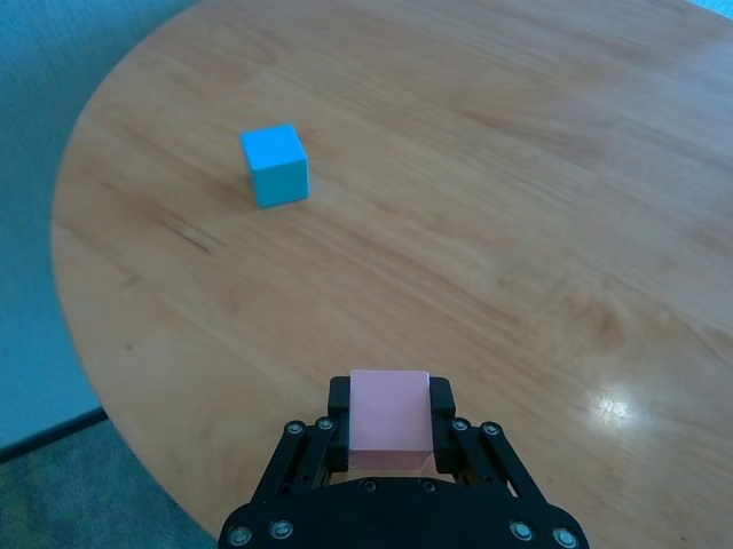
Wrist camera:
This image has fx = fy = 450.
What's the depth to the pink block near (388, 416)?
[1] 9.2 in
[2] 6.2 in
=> [2]
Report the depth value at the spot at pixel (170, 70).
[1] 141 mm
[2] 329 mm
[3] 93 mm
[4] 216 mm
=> [2]
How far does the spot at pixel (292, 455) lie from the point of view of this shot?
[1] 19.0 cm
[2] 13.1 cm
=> [2]
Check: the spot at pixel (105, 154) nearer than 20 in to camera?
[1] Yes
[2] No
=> [1]
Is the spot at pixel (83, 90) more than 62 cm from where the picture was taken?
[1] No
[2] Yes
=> [1]
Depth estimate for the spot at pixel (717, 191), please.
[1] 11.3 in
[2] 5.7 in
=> [1]
